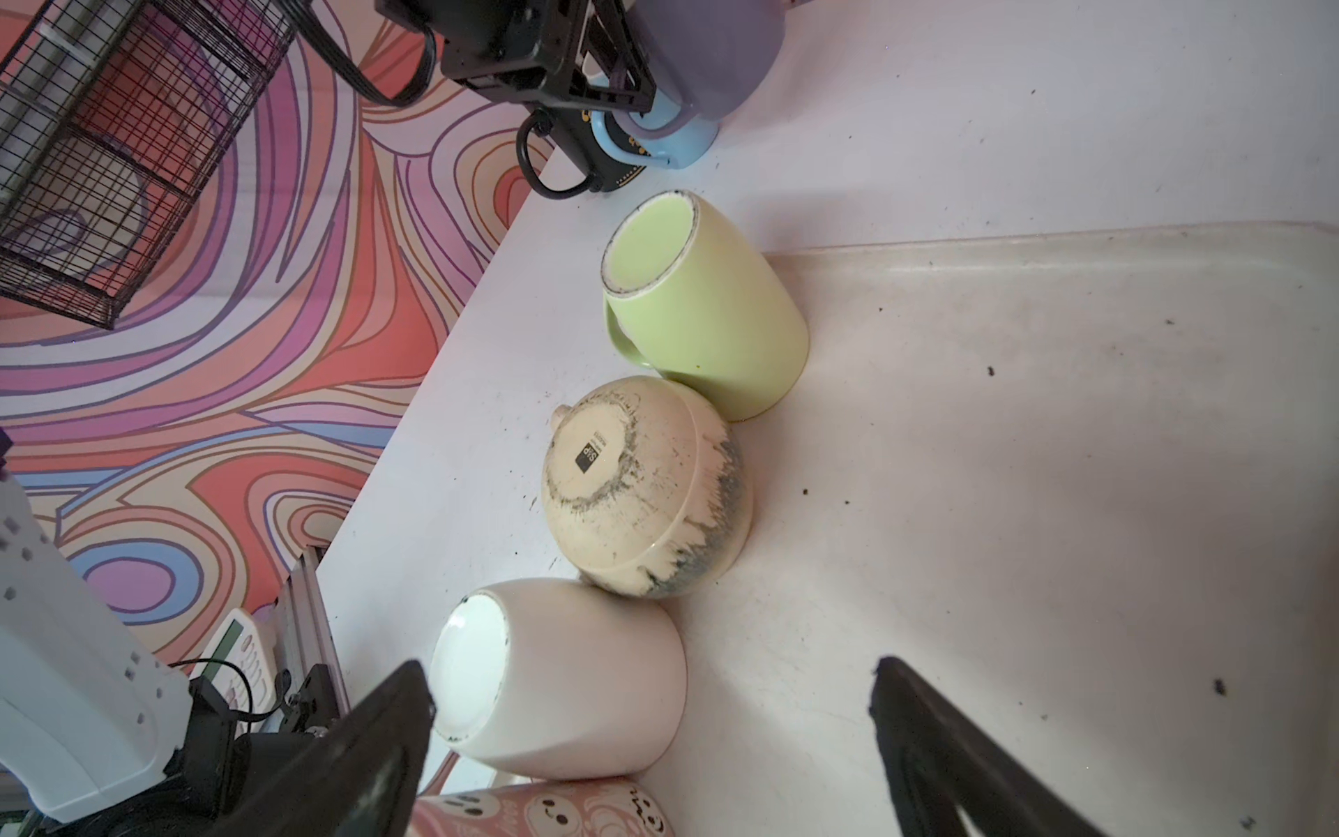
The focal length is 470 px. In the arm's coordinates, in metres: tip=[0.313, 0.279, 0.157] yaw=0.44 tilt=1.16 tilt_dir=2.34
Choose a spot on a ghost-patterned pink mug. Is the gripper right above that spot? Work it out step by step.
Ghost-patterned pink mug: at (607, 806)
Going straight down, the gripper lands at: (844, 715)
Gap right in the image ≈ -0.096 m
Gap up in the image ≈ -0.029 m
Image right, in the arm's axes = (cos(yaw), sin(yaw)) = (cos(0.44), sin(0.44)) = (0.905, 0.426)
Image up, in the arm's axes = (-sin(yaw), cos(yaw)) = (-0.426, 0.905)
Move = gap right * image right + gap up * image up = -0.096 * (0.905, 0.426) + (-0.029) * (-0.426, 0.905) = (-0.075, -0.067) m
Target = tip + move = (0.313, 0.279) + (-0.075, -0.067) = (0.238, 0.212) m
Distance to move = sqrt((-0.075)^2 + (-0.067)^2) = 0.101 m
Lined up (within 0.02 m)? 0.101 >= 0.02, so no
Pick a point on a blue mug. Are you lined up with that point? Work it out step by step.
Blue mug: at (671, 155)
Going straight down, the gripper lands at: (844, 715)
Gap right in the image ≈ -0.045 m
Gap up in the image ≈ 0.397 m
Image right, in the arm's axes = (cos(yaw), sin(yaw)) = (cos(0.44), sin(0.44)) = (0.905, 0.426)
Image up, in the arm's axes = (-sin(yaw), cos(yaw)) = (-0.426, 0.905)
Move = gap right * image right + gap up * image up = -0.045 * (0.905, 0.426) + 0.397 * (-0.426, 0.905) = (-0.210, 0.340) m
Target = tip + move = (0.313, 0.279) + (-0.210, 0.340) = (0.103, 0.619) m
Distance to move = sqrt((-0.210)^2 + 0.340^2) = 0.400 m
Lined up (within 0.02 m)? 0.400 >= 0.02, so no
